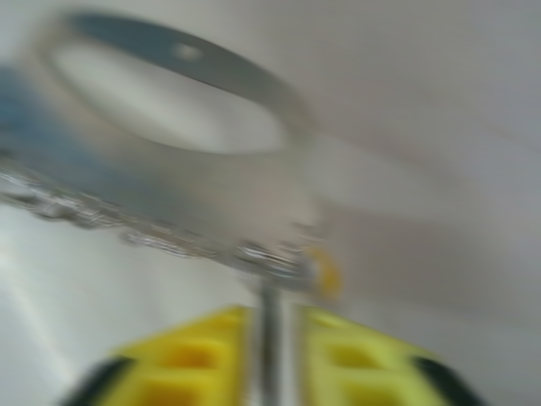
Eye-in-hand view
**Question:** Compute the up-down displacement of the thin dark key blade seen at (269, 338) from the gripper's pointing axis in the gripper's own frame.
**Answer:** 5.9 cm down

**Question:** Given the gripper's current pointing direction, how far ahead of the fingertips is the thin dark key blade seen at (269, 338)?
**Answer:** 4.6 cm

